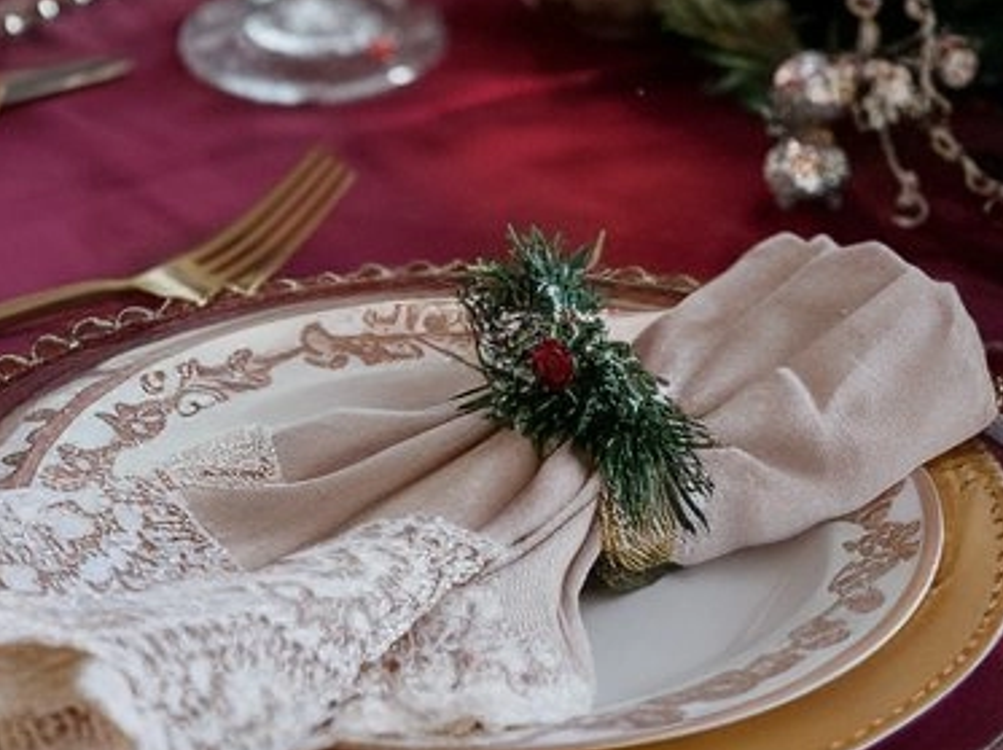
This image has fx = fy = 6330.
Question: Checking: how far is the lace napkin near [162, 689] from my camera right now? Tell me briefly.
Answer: From where the picture was taken, the lace napkin near [162, 689] is about 1.47 meters away.

